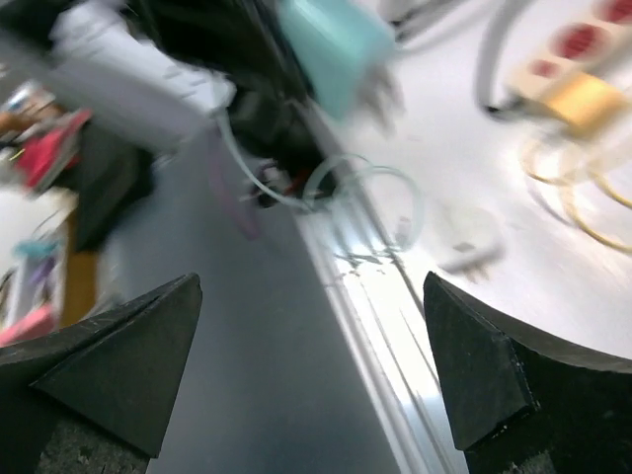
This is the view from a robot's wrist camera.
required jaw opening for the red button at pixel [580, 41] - 3.9 cm.
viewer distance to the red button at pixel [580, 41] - 36.5 cm.
